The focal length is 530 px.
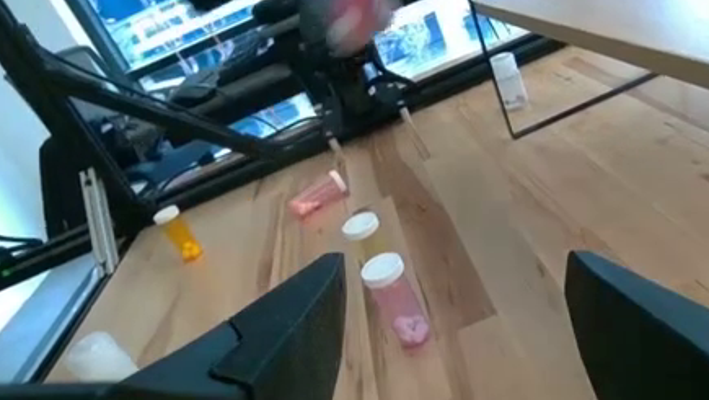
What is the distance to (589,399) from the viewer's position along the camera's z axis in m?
0.259

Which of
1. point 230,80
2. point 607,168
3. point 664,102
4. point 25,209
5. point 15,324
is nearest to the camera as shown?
point 607,168

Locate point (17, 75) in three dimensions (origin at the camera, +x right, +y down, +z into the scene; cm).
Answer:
(-40.9, -15.2, 68.7)

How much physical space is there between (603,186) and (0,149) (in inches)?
115.82

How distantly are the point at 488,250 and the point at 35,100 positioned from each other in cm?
60.6

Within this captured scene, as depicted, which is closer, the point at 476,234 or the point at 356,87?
the point at 476,234

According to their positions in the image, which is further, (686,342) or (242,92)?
(242,92)

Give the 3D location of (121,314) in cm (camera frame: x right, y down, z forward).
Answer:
(-23.8, 11.7, 58.0)

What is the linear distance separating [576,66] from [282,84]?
63.9 cm

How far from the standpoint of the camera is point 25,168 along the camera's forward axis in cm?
272.1

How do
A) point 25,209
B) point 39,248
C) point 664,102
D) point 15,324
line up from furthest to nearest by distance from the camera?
point 25,209, point 39,248, point 15,324, point 664,102

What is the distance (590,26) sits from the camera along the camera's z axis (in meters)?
0.278

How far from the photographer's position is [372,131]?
740mm

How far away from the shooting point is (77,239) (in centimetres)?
81.4

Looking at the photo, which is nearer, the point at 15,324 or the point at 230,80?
the point at 15,324

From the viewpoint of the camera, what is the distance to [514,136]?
0.545 m

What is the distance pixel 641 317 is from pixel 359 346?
31.1 centimetres

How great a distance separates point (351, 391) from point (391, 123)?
0.465 m

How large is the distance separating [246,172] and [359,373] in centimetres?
47.2

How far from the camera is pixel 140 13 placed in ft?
11.573

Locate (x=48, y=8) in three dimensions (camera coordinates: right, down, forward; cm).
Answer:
(-167.0, -105.1, 306.1)

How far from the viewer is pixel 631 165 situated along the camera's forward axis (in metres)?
0.409

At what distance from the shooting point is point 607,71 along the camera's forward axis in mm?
589
